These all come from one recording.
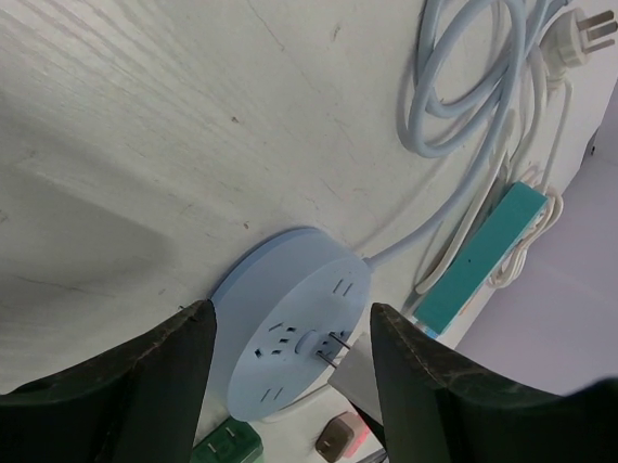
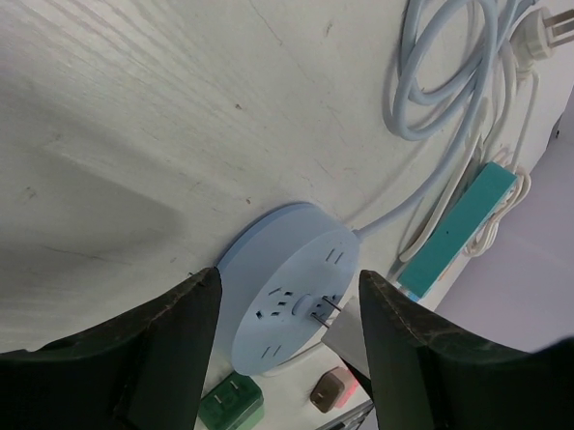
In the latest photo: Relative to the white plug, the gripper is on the left.
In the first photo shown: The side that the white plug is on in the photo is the right.
